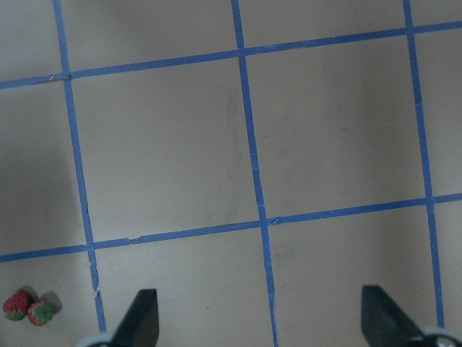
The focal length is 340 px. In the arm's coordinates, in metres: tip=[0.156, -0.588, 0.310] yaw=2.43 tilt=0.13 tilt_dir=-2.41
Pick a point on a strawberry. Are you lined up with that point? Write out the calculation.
Strawberry: pixel (16, 305)
Going straight down, the gripper lands at: (239, 221)
Offset right in the image ≈ -0.300 m
Offset up in the image ≈ -0.103 m
Image right, in the arm's axes = (cos(yaw), sin(yaw)) = (cos(2.43), sin(2.43)) = (-0.757, 0.653)
Image up, in the arm's axes = (-sin(yaw), cos(yaw)) = (-0.653, -0.757)
Move = offset right × image right + offset up × image up = -0.300 × (-0.757, 0.653) + (-0.103) × (-0.653, -0.757) = (0.294, -0.118) m
New position = tip + move = (0.156, -0.588) + (0.294, -0.118) = (0.450, -0.706) m
Length of the move = √(0.294² + (-0.118)²) = 0.317 m
Lined up (within 0.02 m)? 0.317 ≥ 0.02, so no
